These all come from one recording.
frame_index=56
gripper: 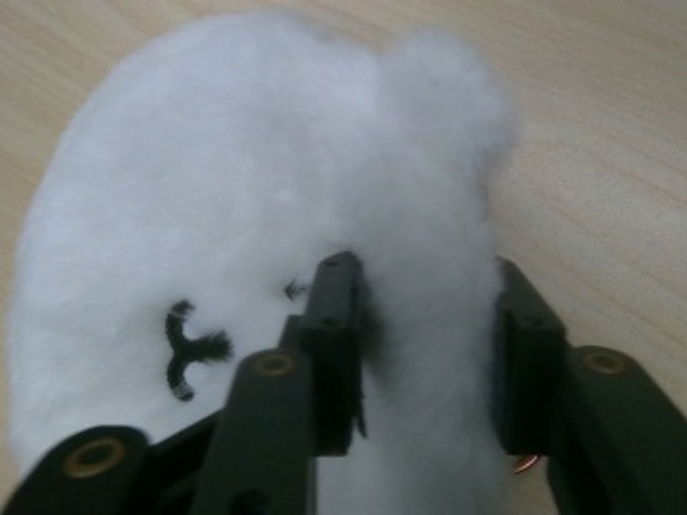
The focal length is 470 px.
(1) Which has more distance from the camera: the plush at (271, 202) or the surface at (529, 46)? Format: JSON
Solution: {"value": "surface at (529, 46)"}
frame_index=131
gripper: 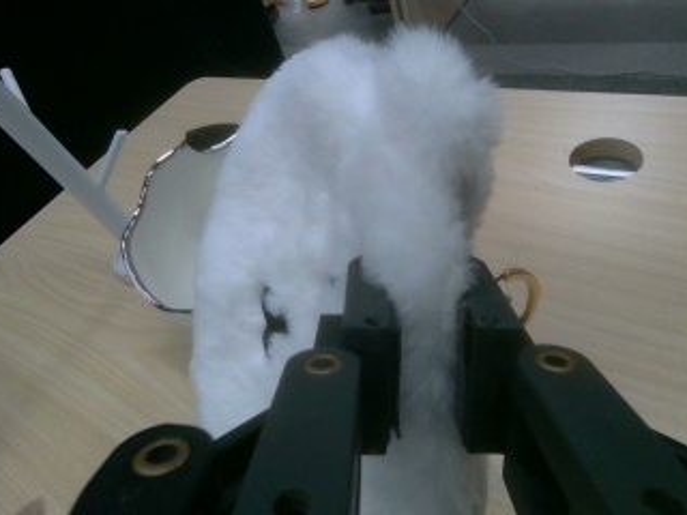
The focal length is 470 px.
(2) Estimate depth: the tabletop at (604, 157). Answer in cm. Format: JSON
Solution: {"value_cm": 35.3}
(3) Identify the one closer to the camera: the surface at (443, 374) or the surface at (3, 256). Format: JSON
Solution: {"value": "surface at (443, 374)"}
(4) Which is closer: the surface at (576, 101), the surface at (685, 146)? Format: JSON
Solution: {"value": "surface at (685, 146)"}
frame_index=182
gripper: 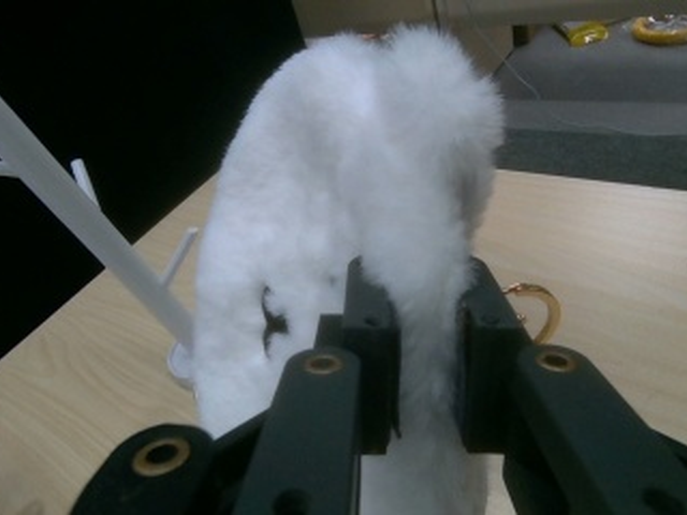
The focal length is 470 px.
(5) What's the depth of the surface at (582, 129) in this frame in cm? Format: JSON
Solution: {"value_cm": 146.3}
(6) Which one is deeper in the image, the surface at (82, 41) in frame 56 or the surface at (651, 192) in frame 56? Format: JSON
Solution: {"value": "surface at (82, 41) in frame 56"}
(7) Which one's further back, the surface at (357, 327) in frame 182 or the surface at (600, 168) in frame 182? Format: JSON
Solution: {"value": "surface at (600, 168) in frame 182"}
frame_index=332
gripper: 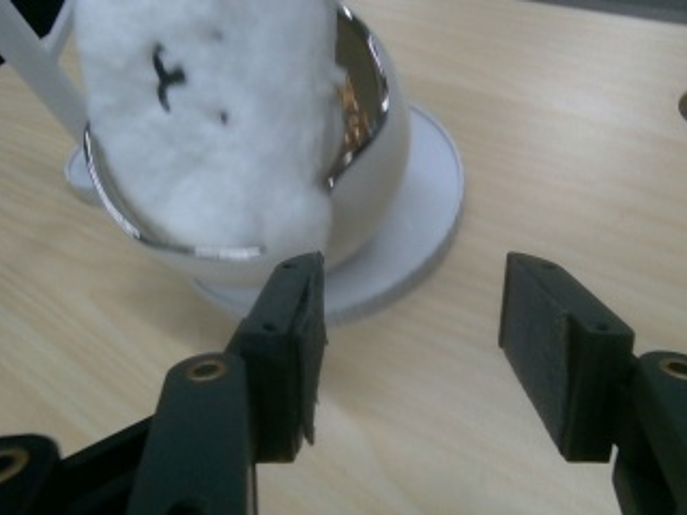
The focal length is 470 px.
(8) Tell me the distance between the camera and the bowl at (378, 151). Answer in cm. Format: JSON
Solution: {"value_cm": 17.3}
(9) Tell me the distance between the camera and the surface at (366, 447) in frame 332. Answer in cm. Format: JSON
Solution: {"value_cm": 19.4}
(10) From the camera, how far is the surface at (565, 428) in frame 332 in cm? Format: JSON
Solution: {"value_cm": 7.3}
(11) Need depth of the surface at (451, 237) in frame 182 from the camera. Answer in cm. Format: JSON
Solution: {"value_cm": 8.7}
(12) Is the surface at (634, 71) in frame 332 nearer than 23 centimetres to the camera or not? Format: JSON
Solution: {"value": false}
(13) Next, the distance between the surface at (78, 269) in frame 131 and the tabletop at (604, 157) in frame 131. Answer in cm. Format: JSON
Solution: {"value_cm": 47.5}
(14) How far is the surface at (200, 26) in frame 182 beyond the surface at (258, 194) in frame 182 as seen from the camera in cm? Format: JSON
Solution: {"value_cm": 96.7}
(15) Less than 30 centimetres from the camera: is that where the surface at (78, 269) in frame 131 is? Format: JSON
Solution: {"value": false}
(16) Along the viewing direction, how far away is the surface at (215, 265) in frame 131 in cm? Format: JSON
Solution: {"value_cm": 15.8}
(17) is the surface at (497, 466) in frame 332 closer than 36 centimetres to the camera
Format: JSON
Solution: {"value": true}
